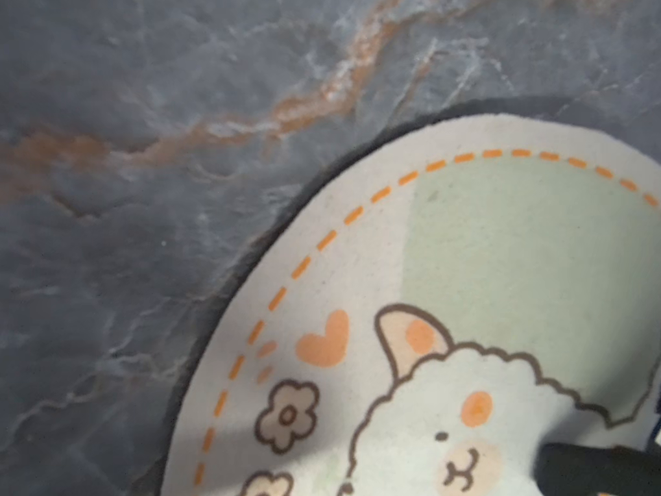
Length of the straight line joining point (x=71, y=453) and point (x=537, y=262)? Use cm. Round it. That's roughly 13 centimeters.
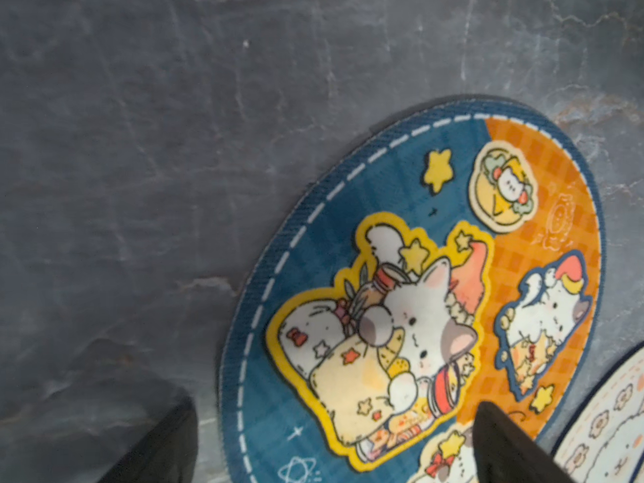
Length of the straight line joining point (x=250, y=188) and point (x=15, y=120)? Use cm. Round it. That's roughly 5 centimeters.
